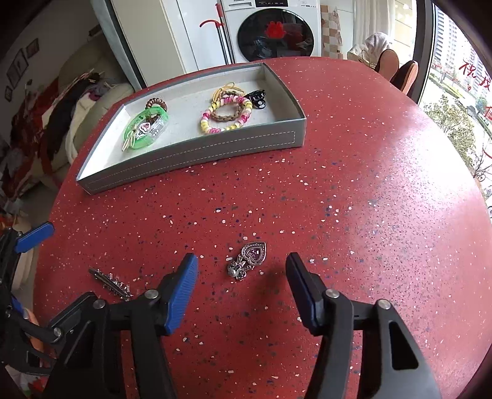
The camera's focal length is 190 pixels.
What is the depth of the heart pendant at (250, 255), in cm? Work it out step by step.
Physical size: about 3.5 cm
Endpoints: (228, 274), (266, 243)
Size in pixels = sqrt((266 - 228)^2 + (274 - 243)^2) = 49 px
Depth = focal length * physical size / size in pixels = 190 * 3.5 / 49 = 13.6 cm
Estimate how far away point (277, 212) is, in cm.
15.3
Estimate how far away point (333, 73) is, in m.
0.290
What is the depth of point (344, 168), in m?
0.164
